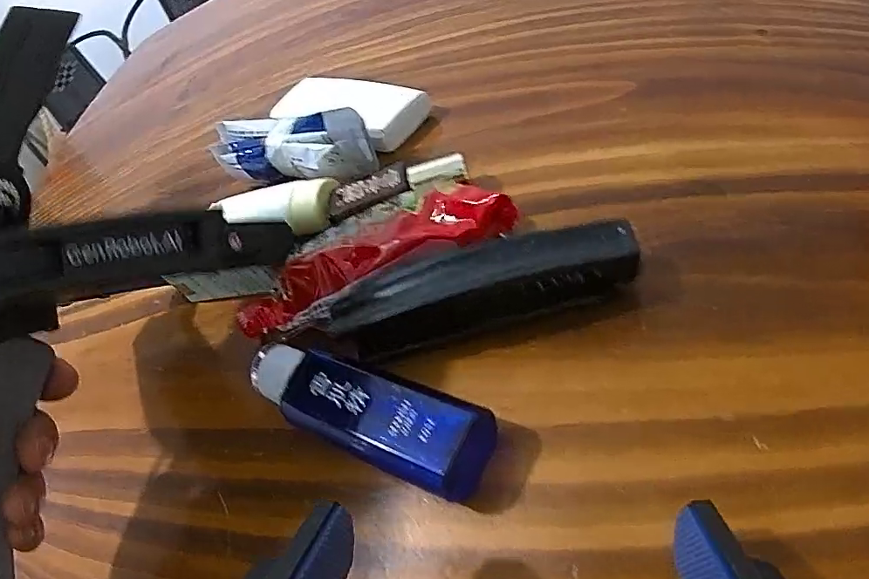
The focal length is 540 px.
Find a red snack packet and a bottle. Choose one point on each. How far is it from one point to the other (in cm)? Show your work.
Red snack packet: pixel (461, 215), depth ≈ 17.4 cm
Bottle: pixel (433, 440), depth ≈ 14.3 cm
Gap in the image plane ≈ 7.1 cm
Depth gap = 17.4 − 14.3 = 3.1 cm
Straight-line distance = √(gap in the image plane² + depth gap²) = √(7.1² + 3.1²) = 7.7 cm
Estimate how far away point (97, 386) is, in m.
0.224
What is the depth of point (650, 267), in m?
0.178
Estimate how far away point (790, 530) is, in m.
0.130
